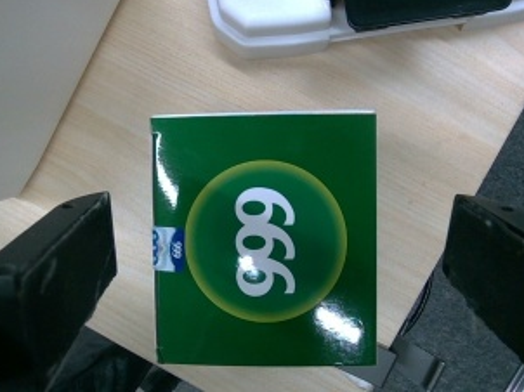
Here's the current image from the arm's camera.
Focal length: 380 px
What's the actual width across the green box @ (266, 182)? 74 mm.
